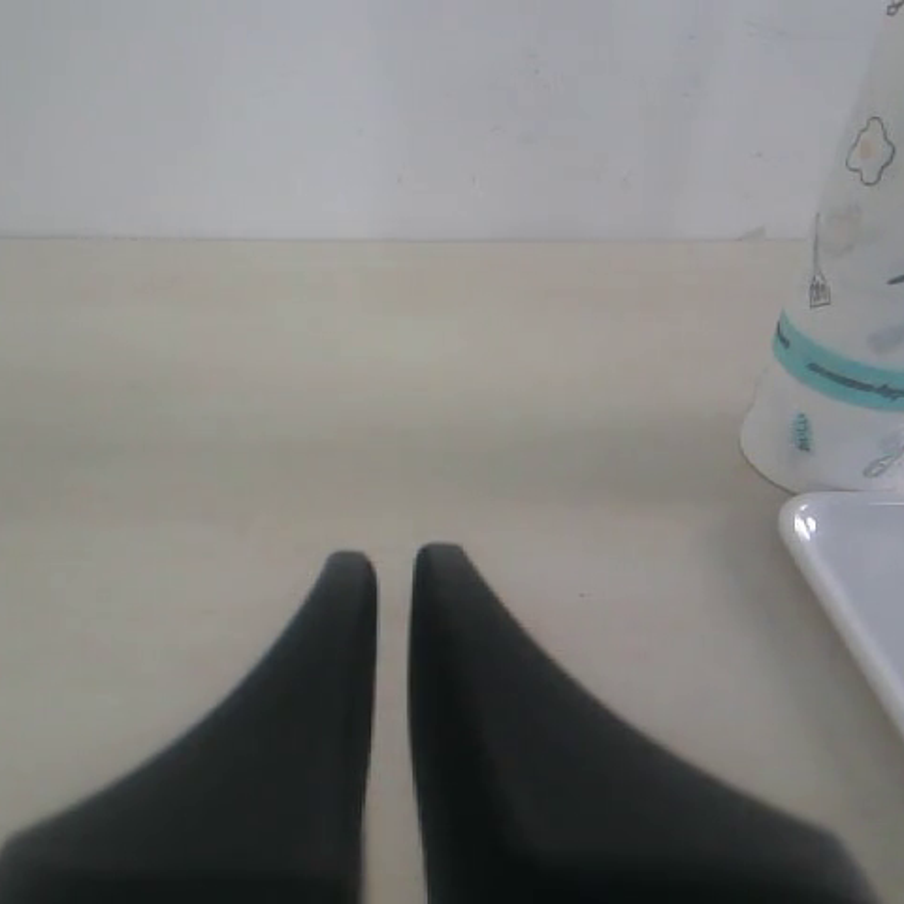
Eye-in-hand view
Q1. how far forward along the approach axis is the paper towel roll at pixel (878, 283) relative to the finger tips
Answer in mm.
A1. It's 268 mm.

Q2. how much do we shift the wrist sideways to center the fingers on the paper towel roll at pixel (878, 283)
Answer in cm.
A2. Just about 19.2 cm right.

